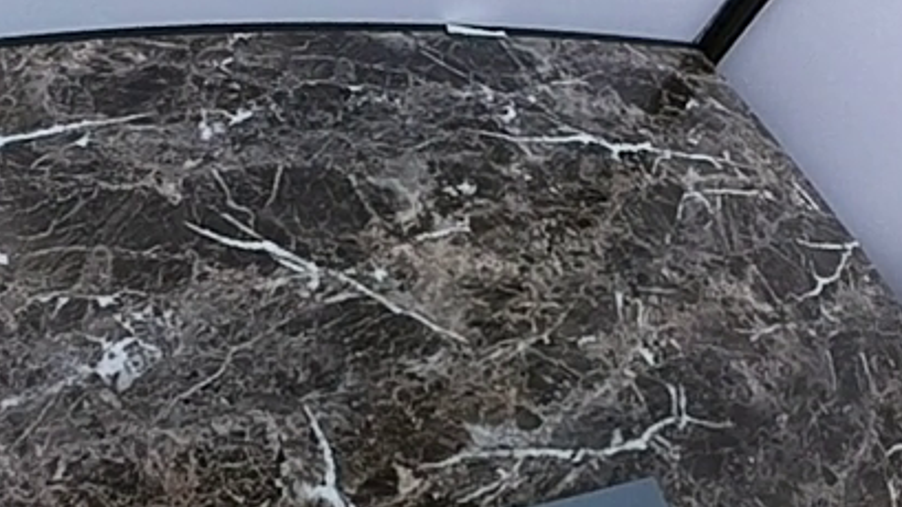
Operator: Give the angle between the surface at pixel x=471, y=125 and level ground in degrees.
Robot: approx. 0°
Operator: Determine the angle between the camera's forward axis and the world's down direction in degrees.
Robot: approx. 46°
